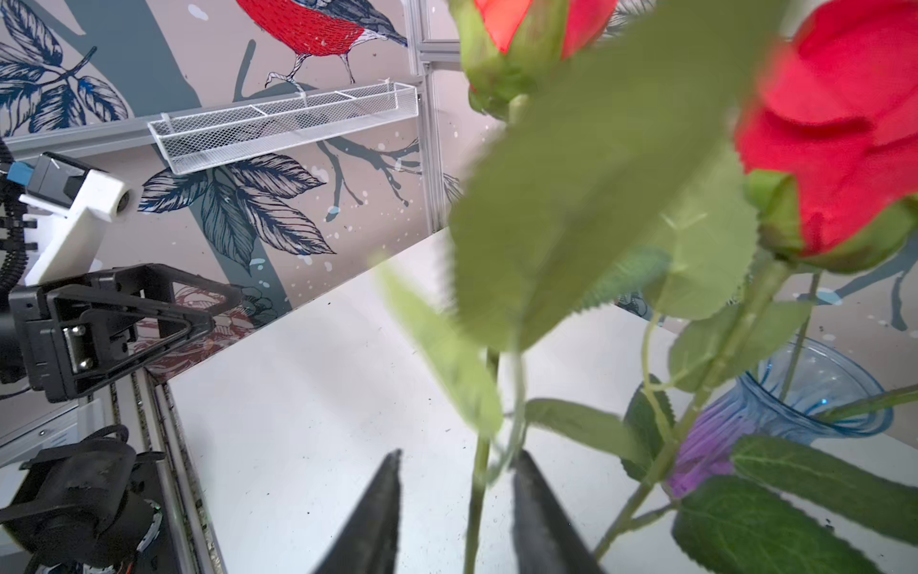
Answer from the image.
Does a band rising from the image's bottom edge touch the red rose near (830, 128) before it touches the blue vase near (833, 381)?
No.
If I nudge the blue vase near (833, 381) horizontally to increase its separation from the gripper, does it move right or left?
Right.
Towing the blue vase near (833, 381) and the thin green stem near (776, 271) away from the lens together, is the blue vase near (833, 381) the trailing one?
No.
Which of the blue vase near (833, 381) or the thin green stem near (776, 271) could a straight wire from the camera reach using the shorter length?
The thin green stem.
